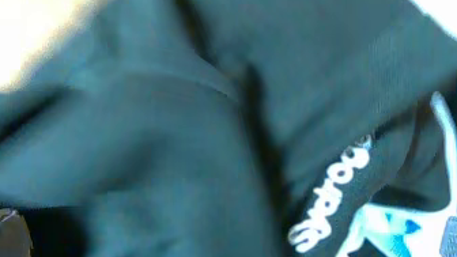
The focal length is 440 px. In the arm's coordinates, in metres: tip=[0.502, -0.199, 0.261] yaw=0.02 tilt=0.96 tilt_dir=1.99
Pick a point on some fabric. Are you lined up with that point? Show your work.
Fabric: at (252, 63)
Going straight down, the gripper lands at: (332, 248)
Error right in the image ~ -0.021 m
Error up in the image ~ 0.066 m
Image right, in the arm's axes = (cos(yaw), sin(yaw)) = (cos(0.02), sin(0.02)) = (1.000, 0.020)
Image up, in the arm's axes = (-sin(yaw), cos(yaw)) = (-0.020, 1.000)
Move = error right * image right + error up * image up = -0.021 * (1.000, 0.020) + 0.066 * (-0.020, 1.000) = (-0.022, 0.066) m
New position = tip + move = (0.502, -0.199) + (-0.022, 0.066) = (0.480, -0.133) m
Distance to move = sqrt((-0.022)**2 + 0.066**2) = 0.070 m
Lined up (within 0.02 m)? 0.070 >= 0.02, so no
